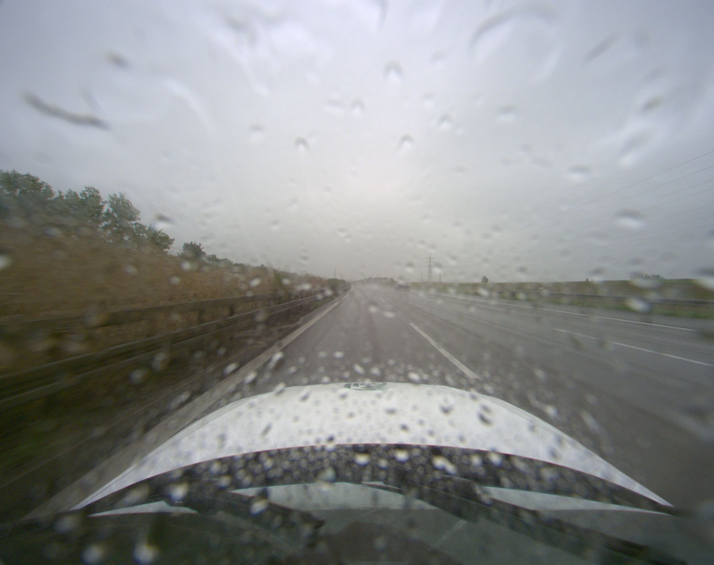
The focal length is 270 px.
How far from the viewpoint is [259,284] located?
9.77m

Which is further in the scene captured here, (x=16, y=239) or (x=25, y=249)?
(x=16, y=239)

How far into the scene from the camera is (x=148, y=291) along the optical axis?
4.42m

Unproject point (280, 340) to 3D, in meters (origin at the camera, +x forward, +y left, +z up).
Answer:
(7.21, 2.21, -1.58)

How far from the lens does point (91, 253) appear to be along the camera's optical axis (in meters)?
3.57

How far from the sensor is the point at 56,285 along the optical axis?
3.14 meters

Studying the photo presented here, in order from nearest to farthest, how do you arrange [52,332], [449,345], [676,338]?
[52,332], [449,345], [676,338]

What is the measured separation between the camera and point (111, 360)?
3128mm

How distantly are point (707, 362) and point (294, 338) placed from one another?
338 inches

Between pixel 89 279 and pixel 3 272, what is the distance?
2.18 feet

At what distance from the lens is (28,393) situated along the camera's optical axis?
7.78ft

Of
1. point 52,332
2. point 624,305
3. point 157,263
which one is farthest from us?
point 624,305

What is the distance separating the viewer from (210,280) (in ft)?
18.9

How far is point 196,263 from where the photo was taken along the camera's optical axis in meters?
5.80

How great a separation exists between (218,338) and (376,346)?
3.83 m

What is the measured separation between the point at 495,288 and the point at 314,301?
67.5ft

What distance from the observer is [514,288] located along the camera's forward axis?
2595cm

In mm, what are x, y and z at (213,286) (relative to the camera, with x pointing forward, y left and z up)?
(6009, 3349, -130)

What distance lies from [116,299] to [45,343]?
1.02 m

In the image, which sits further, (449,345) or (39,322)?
(449,345)

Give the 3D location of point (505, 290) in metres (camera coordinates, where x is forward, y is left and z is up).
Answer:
(26.76, -14.34, -0.95)

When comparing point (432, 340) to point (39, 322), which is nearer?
point (39, 322)

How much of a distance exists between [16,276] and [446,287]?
5363cm
